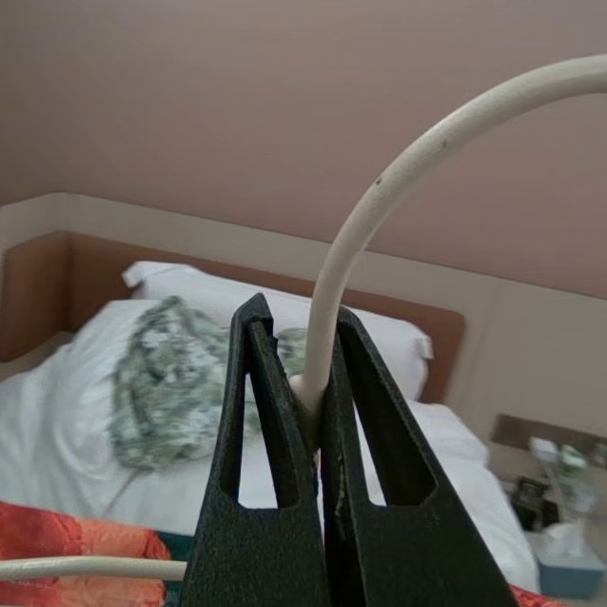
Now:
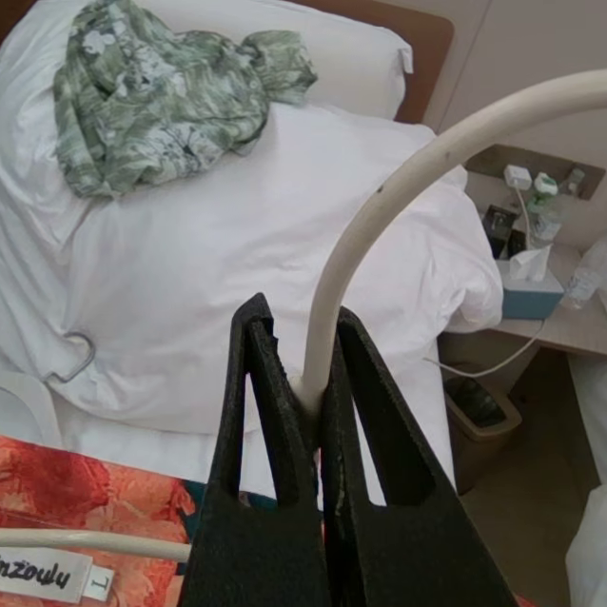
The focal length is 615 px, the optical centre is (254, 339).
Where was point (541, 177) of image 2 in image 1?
[567, 450]
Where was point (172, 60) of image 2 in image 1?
[215, 352]
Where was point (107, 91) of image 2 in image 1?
[158, 377]
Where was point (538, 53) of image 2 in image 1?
[544, 342]
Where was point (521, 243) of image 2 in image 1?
[555, 514]
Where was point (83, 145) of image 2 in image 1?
[133, 422]
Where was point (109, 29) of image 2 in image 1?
[165, 328]
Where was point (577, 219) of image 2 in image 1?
out of view
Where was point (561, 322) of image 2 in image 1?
out of view
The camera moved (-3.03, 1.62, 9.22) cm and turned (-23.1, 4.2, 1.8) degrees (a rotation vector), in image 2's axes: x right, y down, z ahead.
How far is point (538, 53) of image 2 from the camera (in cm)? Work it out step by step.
Match in image 1: (544, 342)
Lens distortion: small
Corrected for the turn = (544, 342) rotated by (23.1, -4.2, -1.8) degrees = (508, 75)
Disparity in x = 508 − 538 = -30 px
Pixels from centre = 508 − 254 = 254 px
Depth = (focal length × move right − pixels from centre × move ahead) / disparity = (615 × (-3.03) − 254 × 9.22) / (-30) = (-1863.45 − 2341.88) / (-30) = -4205.33 / (-30) = 140.2 cm
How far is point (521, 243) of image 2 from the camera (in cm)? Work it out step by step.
Match in image 1: (555, 514)
Lens distortion: small
Corrected for the turn = (555, 514) rotated by (23.1, -4.2, -1.8) degrees = (495, 251)
Disparity in x = 495 − 521 = -26 px
Pixels from centre = 495 − 254 = 241 px
Depth = (focal length × move right − pixels from centre × move ahead) / disparity = (615 × (-3.03) − 241 × 9.22) / (-26) = (-1863.45 − 2222.02) / (-26) = -4085.47 / (-26) = 157.1 cm
